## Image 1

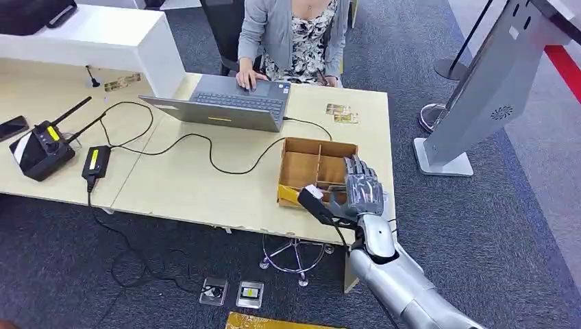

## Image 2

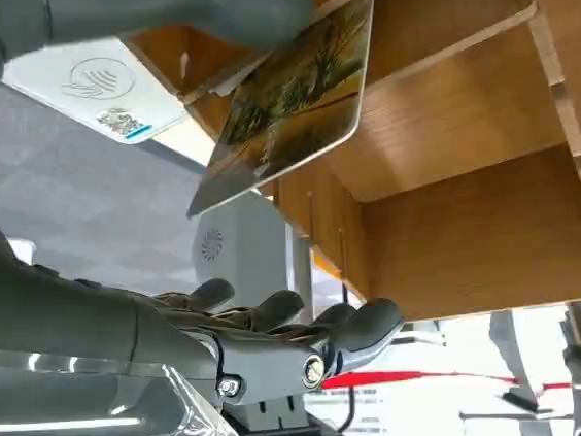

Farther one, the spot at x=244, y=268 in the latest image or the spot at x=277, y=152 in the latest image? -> The spot at x=244, y=268 in the latest image
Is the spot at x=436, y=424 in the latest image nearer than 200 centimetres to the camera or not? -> No
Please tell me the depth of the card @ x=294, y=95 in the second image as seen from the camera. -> 11.3 centimetres
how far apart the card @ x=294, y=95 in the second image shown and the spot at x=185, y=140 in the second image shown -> 20.3 centimetres
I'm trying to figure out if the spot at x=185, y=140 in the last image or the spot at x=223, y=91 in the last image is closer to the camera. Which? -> The spot at x=223, y=91 in the last image
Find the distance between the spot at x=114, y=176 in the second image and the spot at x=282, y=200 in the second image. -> 187.8 centimetres
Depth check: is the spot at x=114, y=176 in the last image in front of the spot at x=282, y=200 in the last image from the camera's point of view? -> No
